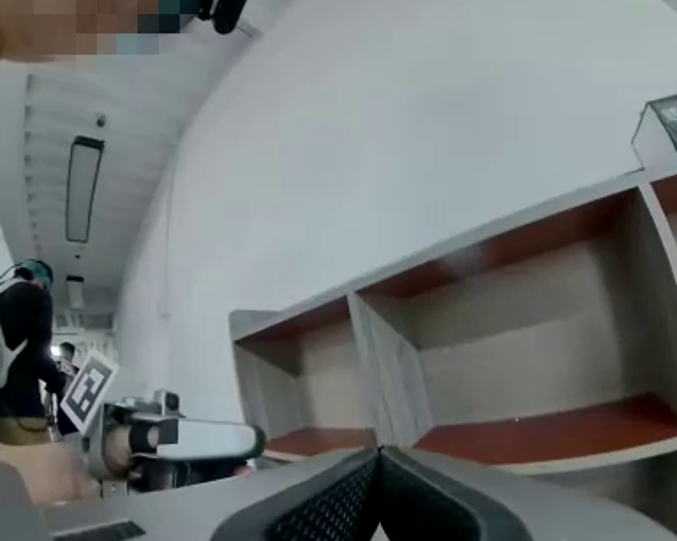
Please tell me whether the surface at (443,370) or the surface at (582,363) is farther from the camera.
The surface at (443,370).

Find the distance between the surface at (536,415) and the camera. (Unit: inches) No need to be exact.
Approx. 10 inches.

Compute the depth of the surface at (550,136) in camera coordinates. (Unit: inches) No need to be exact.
Approx. 11 inches.

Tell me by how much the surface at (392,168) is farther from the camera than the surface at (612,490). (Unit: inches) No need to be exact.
Approx. 12 inches.

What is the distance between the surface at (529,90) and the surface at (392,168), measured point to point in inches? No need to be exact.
Approx. 10 inches.

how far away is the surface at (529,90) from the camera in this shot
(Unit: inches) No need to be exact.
Approx. 12 inches.

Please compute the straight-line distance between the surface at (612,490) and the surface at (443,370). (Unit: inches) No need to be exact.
Approx. 11 inches.

